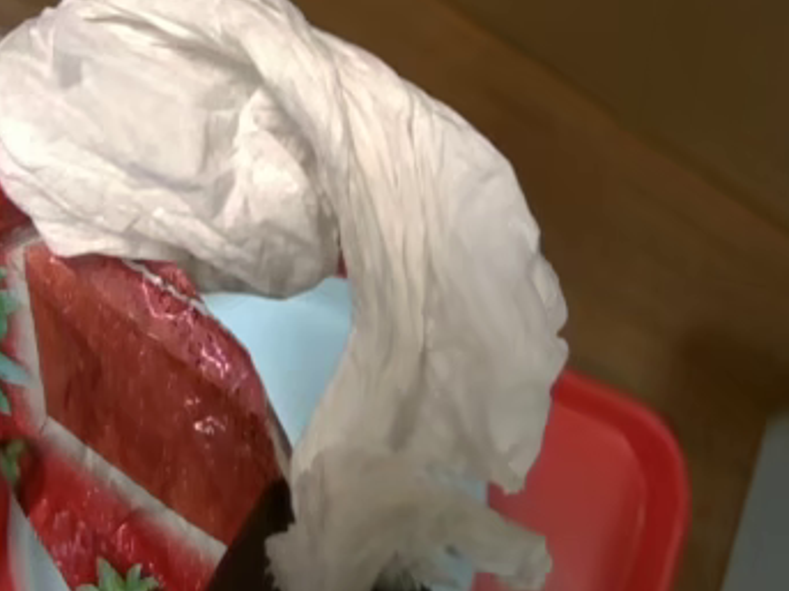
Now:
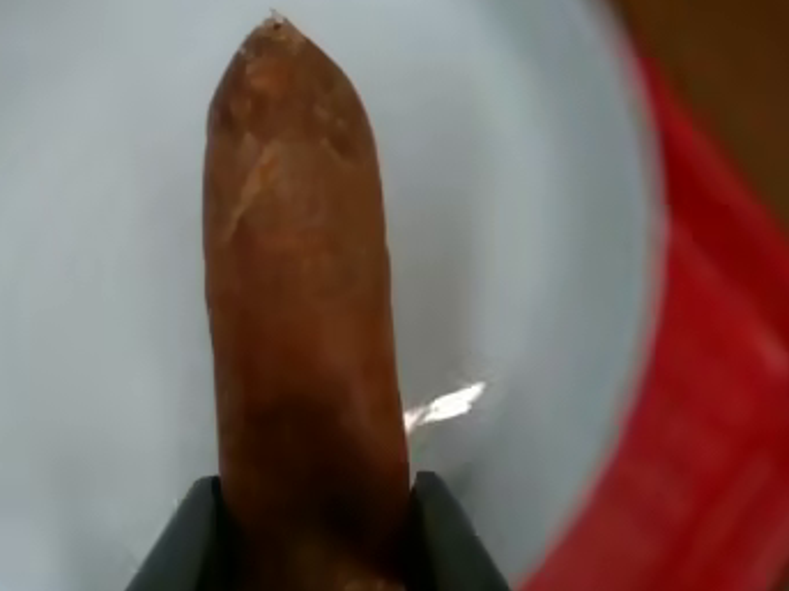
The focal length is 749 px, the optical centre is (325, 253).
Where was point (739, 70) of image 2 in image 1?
hidden
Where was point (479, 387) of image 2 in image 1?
hidden
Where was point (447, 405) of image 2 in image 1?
hidden
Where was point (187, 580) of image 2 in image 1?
on the gripper
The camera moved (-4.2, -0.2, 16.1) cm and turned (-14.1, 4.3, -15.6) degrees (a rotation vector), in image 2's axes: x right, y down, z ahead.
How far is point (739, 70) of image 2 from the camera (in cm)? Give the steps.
Same point in image 1: hidden, so can't triangulate
Depth by eye ≈ 19.4 cm
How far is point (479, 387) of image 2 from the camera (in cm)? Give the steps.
Same point in image 1: hidden, so can't triangulate
Depth by eye ≈ 17.5 cm
